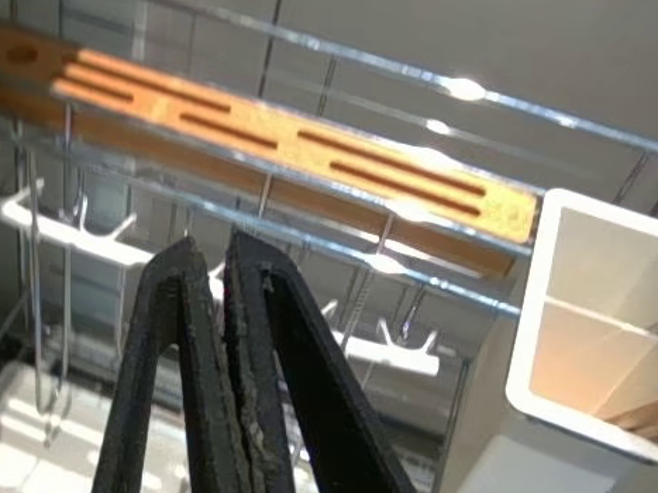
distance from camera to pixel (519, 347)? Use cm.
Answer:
around 45.4 centimeters
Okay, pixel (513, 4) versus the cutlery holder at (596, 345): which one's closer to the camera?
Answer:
the cutlery holder at (596, 345)
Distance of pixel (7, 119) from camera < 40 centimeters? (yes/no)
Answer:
no
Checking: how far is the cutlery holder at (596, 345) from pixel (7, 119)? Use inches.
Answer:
around 14.4 inches
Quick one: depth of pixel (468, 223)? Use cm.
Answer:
around 52.8 centimeters
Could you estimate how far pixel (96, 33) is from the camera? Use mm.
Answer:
around 659 millimeters
